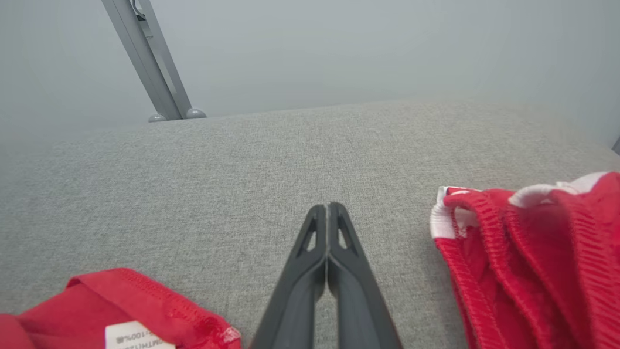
(1) How far off is the garment located at (142,311) from whoever took this picture in centimetres? Reply in plain English.
Solution: The garment located at (142,311) has a depth from the camera of 12.0 centimetres.
(2) Determine whether the point at (446,62) or the point at (486,123) is closer to the camera. Reply in plain English.
Solution: In this photo, of the point at (446,62) and the point at (486,123), the one closer to the camera is the point at (486,123).
(3) Need the closer of the point at (96,116) and the point at (450,211) to the camera. Reply in plain English.
Solution: In the comparison between the point at (96,116) and the point at (450,211), the closer to the camera is the point at (450,211).
(4) What is the depth value of the point at (543,186) in centimetres? Reply in plain English.
Solution: The range from the camera to the point at (543,186) is 11.1 centimetres.
(5) Depth estimate for the point at (130,329), please. (in centimetres) Reply in plain English.
Solution: The distance between the camera and the point at (130,329) comes out to 11.8 centimetres.
(6) i need the depth for the point at (503,275)
(in centimetres) Reply in plain English.
Solution: The distance between the camera and the point at (503,275) comes out to 10.9 centimetres.
